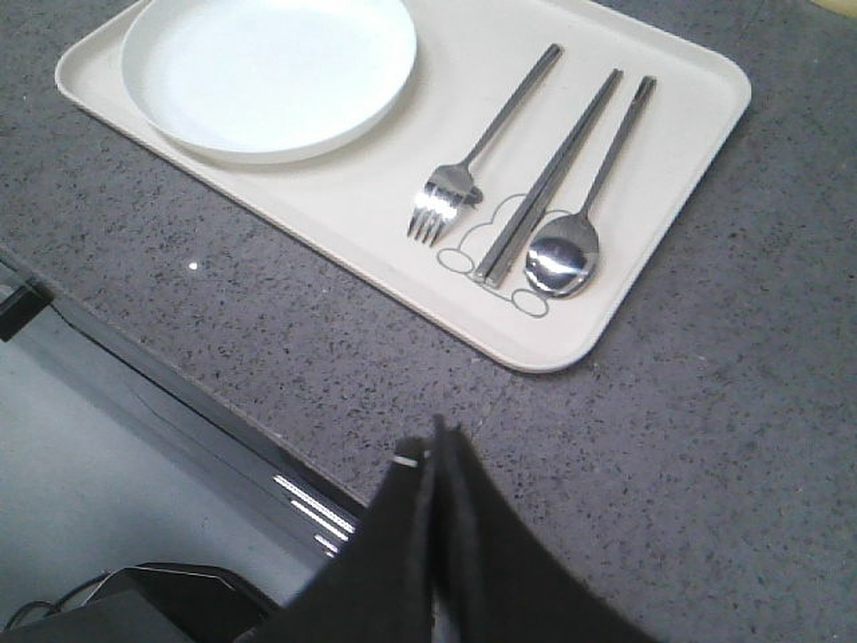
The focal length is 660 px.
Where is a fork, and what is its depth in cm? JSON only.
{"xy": [450, 188], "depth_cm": 36.9}
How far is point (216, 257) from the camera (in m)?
0.361
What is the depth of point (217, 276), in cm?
35.5
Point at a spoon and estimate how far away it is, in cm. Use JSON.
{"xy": [564, 251], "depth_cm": 35.0}
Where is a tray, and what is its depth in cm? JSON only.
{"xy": [343, 201], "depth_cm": 38.0}
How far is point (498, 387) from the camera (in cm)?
32.3
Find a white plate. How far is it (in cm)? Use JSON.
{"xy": [251, 81], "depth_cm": 42.5}
